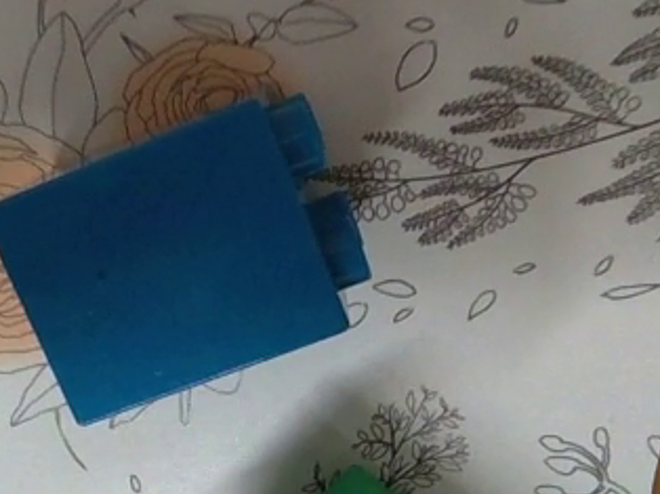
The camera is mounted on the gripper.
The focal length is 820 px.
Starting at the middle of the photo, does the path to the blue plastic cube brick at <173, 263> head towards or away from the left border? towards
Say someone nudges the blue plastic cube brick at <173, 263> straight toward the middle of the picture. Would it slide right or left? right
